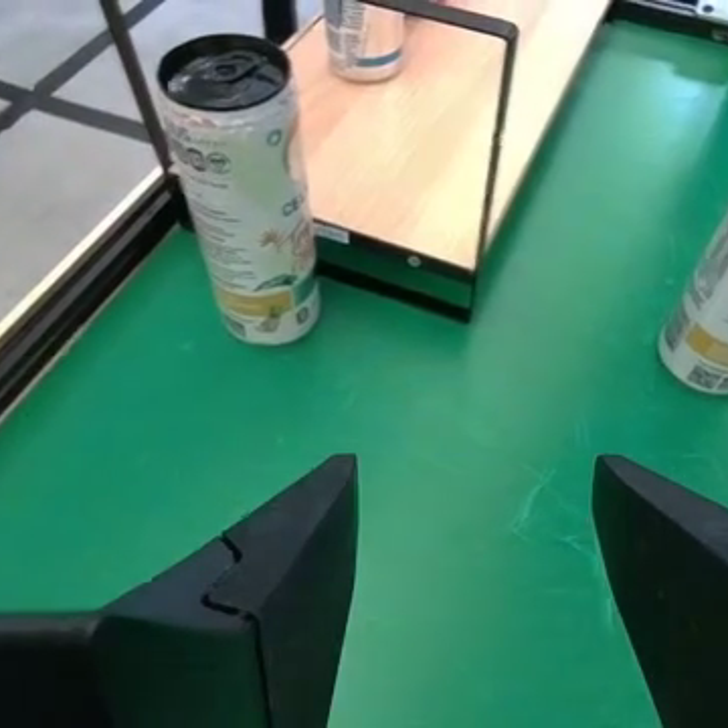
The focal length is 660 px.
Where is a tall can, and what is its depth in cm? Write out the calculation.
Position in the image: (358, 53)
Edge pixels: (328, 41), (403, 41)
Size in the image = 403 - 328 = 75 px
Actual size ≈ 5.1 cm
Distance from the camera = focal length × actual size / size in the image = 660 × 5.1 / 75 = 44.9 cm
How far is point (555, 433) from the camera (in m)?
0.366
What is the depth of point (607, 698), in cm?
29.3
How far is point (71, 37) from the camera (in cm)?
217.5
